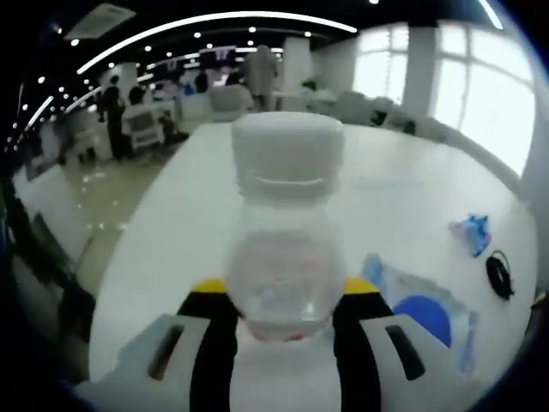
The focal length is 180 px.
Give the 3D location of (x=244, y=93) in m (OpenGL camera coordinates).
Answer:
(-0.422, 1.198, -1.757)

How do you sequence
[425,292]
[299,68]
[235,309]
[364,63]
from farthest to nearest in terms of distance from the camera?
[299,68] → [364,63] → [425,292] → [235,309]

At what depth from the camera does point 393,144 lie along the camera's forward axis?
0.679 metres

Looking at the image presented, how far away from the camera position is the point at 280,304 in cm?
6.6

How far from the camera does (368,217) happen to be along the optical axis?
27.7 centimetres

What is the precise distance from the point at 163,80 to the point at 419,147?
3.566 meters

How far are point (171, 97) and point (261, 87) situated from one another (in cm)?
167.1

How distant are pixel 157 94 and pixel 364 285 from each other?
3.630m

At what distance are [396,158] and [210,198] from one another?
591mm

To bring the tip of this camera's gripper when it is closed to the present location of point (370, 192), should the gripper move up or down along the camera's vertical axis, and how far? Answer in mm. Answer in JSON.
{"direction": "up", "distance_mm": 68}

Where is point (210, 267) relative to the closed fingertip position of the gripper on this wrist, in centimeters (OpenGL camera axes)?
(-8.1, -2.7, -6.8)

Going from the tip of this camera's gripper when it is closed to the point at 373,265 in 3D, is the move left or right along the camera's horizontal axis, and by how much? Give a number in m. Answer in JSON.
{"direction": "right", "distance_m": 0.102}

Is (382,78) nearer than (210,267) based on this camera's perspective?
No

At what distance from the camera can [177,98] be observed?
2411mm

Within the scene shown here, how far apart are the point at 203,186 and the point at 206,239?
13.9cm

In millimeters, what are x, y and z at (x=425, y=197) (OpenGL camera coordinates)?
(348, 8, -340)

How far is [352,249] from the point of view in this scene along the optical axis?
0.735 feet

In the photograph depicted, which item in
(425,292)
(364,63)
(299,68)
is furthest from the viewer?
(299,68)

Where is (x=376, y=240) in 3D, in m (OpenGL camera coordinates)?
(0.137, -0.057, -0.236)

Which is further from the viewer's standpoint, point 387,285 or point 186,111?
point 186,111

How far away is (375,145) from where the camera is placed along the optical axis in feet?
2.047

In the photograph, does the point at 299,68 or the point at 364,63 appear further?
the point at 299,68

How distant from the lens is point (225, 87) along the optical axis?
1.691 meters

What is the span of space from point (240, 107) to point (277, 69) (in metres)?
0.860

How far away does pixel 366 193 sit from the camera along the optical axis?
335 mm

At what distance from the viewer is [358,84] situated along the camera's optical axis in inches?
128.52

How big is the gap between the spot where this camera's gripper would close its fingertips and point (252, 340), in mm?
80
